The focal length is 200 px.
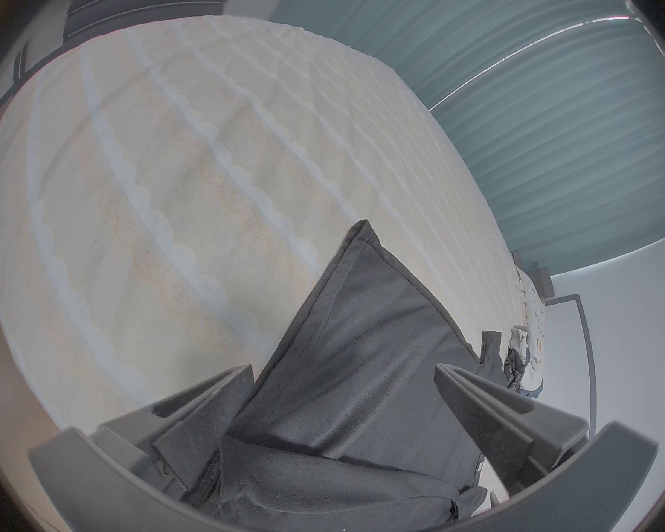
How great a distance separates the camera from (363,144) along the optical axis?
0.905 feet

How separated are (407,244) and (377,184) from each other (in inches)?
3.75

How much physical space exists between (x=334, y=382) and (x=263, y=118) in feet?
0.882

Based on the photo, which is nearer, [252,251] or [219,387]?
[219,387]

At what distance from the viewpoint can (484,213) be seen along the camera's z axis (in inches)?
30.13

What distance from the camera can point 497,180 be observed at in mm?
1041

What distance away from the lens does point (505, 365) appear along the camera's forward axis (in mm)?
440

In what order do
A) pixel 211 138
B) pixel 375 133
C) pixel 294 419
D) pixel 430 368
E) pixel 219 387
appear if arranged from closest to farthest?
1. pixel 219 387
2. pixel 294 419
3. pixel 211 138
4. pixel 430 368
5. pixel 375 133

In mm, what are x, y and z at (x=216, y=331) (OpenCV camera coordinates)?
(-75, 41, 113)

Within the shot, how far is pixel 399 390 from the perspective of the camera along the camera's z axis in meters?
0.173

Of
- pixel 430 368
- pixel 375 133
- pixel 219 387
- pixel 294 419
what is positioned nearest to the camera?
pixel 219 387

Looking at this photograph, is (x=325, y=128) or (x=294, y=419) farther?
(x=325, y=128)

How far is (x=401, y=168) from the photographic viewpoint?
1.076ft

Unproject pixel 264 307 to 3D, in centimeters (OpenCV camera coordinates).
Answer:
(-4.9, 2.9, 13.6)

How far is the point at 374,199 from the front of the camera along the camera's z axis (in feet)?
0.804

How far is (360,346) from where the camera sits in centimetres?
16.3

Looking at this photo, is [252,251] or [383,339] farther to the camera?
[383,339]

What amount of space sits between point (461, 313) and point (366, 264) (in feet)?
0.821

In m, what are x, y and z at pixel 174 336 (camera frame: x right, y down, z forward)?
(-0.097, 0.042, 0.097)

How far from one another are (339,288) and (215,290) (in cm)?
9.9

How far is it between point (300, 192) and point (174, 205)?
10.8 cm

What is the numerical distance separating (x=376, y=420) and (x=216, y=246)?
0.658ft

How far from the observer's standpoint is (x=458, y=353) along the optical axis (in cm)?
26.0
